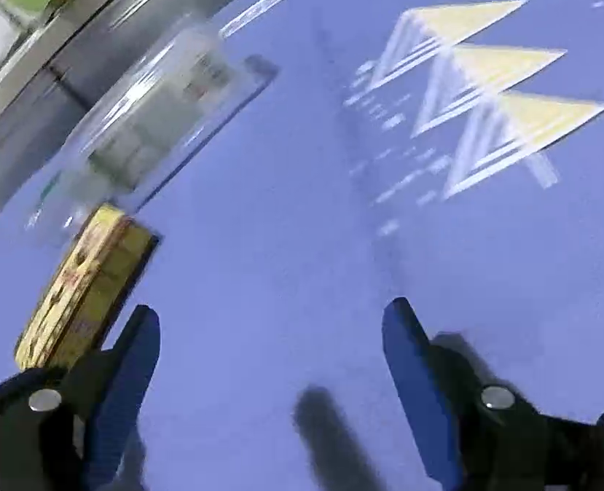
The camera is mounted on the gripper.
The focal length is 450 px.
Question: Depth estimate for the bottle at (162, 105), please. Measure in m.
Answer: 0.271 meters

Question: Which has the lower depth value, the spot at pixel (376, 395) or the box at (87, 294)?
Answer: the spot at pixel (376, 395)

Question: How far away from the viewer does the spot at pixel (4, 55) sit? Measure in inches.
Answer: 37.0 inches

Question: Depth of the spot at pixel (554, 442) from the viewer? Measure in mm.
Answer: 74 millimeters

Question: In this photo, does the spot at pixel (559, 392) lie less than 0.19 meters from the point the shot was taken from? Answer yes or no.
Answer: yes

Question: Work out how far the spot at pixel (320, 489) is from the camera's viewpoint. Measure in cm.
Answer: 13.2 centimeters

